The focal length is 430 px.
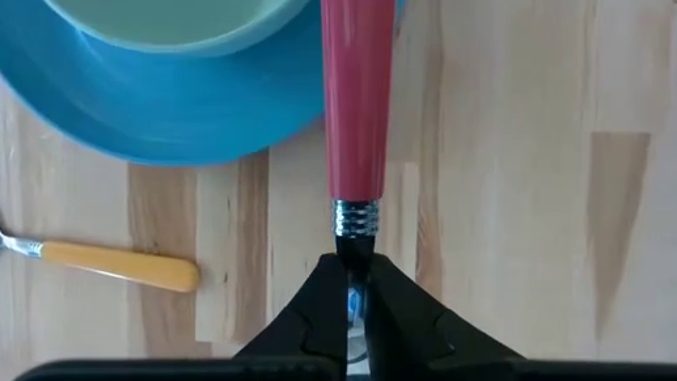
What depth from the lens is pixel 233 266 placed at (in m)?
0.25

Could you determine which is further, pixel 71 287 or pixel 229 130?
pixel 71 287

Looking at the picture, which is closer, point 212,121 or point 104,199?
point 212,121

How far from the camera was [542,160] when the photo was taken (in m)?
0.24

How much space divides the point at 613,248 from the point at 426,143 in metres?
0.12

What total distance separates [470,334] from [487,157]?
19.4cm

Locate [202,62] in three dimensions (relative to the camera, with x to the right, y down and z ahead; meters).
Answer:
(-0.079, -0.074, 0.244)

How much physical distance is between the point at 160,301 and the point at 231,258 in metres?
0.05

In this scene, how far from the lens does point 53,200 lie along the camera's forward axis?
0.26 meters

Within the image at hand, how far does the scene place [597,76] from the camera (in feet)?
0.79

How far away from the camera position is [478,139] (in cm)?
24.5

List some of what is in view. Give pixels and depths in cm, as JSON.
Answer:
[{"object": "red-handled utensil", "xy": [358, 81], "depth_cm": 8.4}]

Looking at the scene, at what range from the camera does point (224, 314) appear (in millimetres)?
254

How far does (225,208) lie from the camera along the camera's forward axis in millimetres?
253

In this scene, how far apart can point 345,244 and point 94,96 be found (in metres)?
0.22

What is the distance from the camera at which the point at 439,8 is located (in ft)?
0.81

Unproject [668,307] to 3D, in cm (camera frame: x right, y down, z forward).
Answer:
(18.6, 6.6, 24.1)
